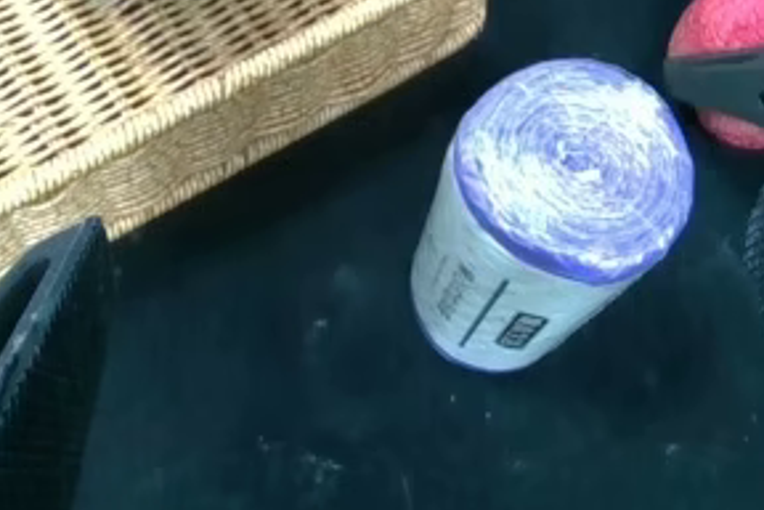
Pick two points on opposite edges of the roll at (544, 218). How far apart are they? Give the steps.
True size ≈ 6.1 cm
Opposite edges: (463, 119), (610, 298)
Size in the image = √((610 - 463)² + (298 - 119)²) = 232 px
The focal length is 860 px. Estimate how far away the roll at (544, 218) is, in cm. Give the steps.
Distance from the camera = focal length × true size / size in the image = 860 × 6.1 / 232 = 22.6 cm
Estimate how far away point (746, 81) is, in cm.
30.7
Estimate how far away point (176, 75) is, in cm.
34.4
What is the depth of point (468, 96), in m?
0.36
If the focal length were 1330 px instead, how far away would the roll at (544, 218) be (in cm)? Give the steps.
Distance from the camera = focal length × true size / size in the image = 1330 × 6.1 / 232 = 35.0 cm
